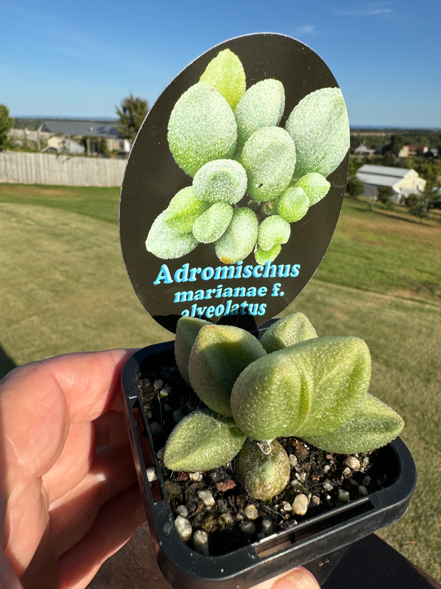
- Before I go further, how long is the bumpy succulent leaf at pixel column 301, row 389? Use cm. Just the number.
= 3.5
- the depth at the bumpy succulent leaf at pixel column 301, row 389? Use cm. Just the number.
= 11.4
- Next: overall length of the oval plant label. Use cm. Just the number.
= 10.7
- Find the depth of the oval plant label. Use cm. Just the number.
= 16.2
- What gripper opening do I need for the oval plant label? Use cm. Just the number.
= 7.4
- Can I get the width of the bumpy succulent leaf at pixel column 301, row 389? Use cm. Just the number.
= 2.2
